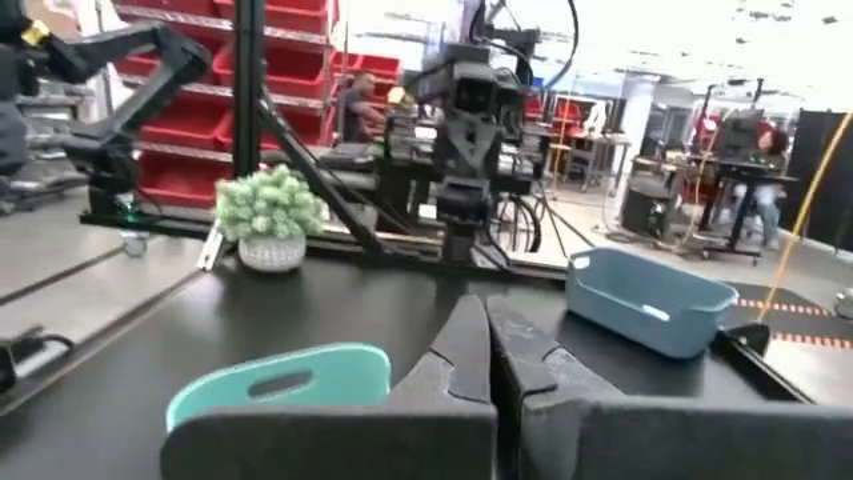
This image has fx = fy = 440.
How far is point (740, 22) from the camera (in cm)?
426.2
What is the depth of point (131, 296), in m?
0.536
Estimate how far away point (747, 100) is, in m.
4.483
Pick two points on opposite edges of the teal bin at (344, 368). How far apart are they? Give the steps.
Actual size: about 14.5 cm
Edges: (173, 398), (390, 369)
Size in pixels = sqrt((390 - 173)^2 + (398 - 369)^2) = 219 px
